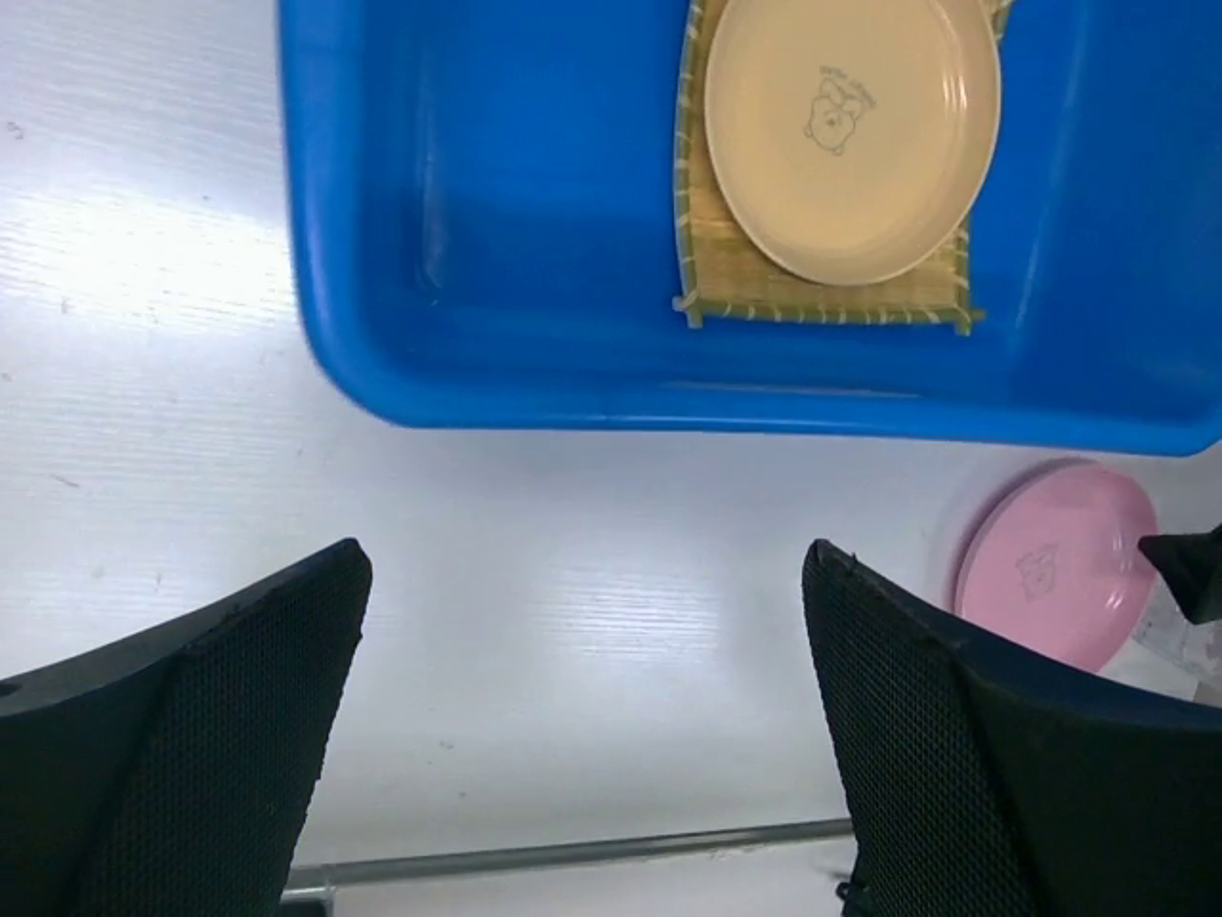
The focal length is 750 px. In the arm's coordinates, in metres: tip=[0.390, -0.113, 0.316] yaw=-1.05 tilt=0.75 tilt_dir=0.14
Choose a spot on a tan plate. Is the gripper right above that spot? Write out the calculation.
Tan plate: pixel (854, 109)
Spot straight below the gripper: (468, 430)
Error right in the image ≈ 0.253 m
Error up in the image ≈ 0.167 m
Image right, in the arm's axes = (cos(yaw), sin(yaw)) = (cos(-1.05), sin(-1.05)) = (0.498, -0.867)
Image up, in the arm's axes = (-sin(yaw), cos(yaw)) = (0.867, 0.498)
Move = error right × image right + error up × image up = 0.253 × (0.498, -0.867) + 0.167 × (0.867, 0.498) = (0.271, -0.136) m
New position = tip + move = (0.390, -0.113) + (0.271, -0.136) = (0.661, -0.249) m
Distance to move = √(0.271² + (-0.136)²) = 0.303 m
Lined up (within 0.02 m)? 0.303 ≥ 0.02, so no
